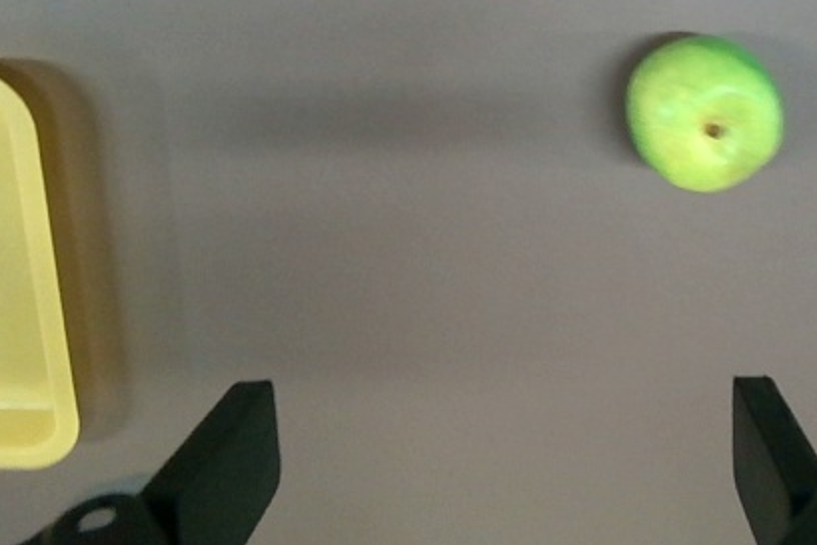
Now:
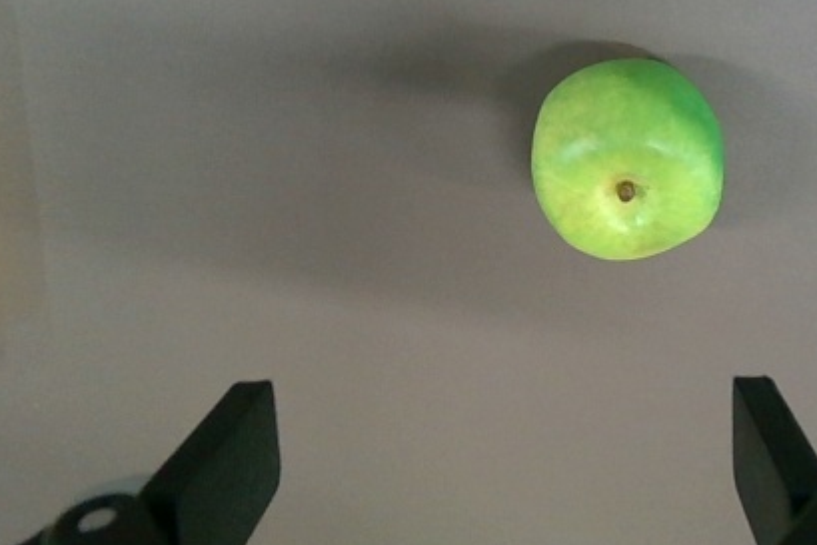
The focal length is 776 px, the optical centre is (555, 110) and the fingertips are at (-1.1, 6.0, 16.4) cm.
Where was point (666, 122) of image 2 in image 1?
[740, 73]
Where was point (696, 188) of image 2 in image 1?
[768, 119]
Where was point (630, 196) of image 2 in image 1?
[718, 135]
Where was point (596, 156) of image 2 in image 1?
[691, 105]
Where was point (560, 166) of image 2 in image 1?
[663, 118]
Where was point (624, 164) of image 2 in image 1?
[714, 108]
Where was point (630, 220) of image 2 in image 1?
[721, 152]
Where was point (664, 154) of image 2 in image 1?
[743, 97]
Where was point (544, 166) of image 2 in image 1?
[651, 121]
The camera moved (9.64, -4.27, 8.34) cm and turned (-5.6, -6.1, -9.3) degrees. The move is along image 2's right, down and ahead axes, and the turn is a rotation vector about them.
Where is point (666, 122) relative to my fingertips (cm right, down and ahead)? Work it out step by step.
Match in image 1: (740, 73)
Lens distortion: small
Corrected for the turn = (740, 73) rotated by (5.6, 6.1, 9.3) degrees = (841, 33)
Shift in x = 841 - 666 = 175 px
Pixels from centre = 841 - 555 = 286 px
Depth = (focal length * move right - pixels from centre * move ahead) / shift = (776 * 9.64 - 286 * 8.34) / 175 = (7480.64 - 2385.24) / 175 = 5095.4 / 175 = 29.1 cm
Right of the camera = (x - centre x) * depth / focal length = (666 - 555) * 29.1 / 776 = 4.2 cm
Down from the camera = (y - centre y) * depth / focal length = (122 - 110) * 29.1 / 776 = 0.5 cm
From the fingertips = (right, down, depth) - fingertips = (4.2, 0.5, 29.1) - (-1.1, 6.0, 16.4) = (5.3, -5.5, 12.7) cm
Between the fingers? no
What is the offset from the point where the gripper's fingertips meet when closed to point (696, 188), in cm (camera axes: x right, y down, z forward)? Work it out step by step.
Match in image 1: (768, 119)
Lens distortion: small
Corrected for the turn = (768, 119) rotated by (5.6, 6.1, 9.3) degrees = (862, 85)
Shift in x = 862 - 696 = 166 px
Pixels from centre = 862 - 555 = 307 px
Depth = (focal length * move right - pixels from centre * move ahead) / shift = (776 * 9.64 - 307 * 8.34) / 166 = (7480.64 - 2560.38) / 166 = 4920.26 / 166 = 29.6 cm
Right of the camera = (x - centre x) * depth / focal length = (696 - 555) * 29.6 / 776 = 5.4 cm
Down from the camera = (y - centre y) * depth / focal length = (188 - 110) * 29.6 / 776 = 3.0 cm
From the fingertips = (right, down, depth) - fingertips = (5.4, 3.0, 29.6) - (-1.1, 6.0, 16.4) = (6.5, -3.0, 13.2) cm
Between the fingers? no
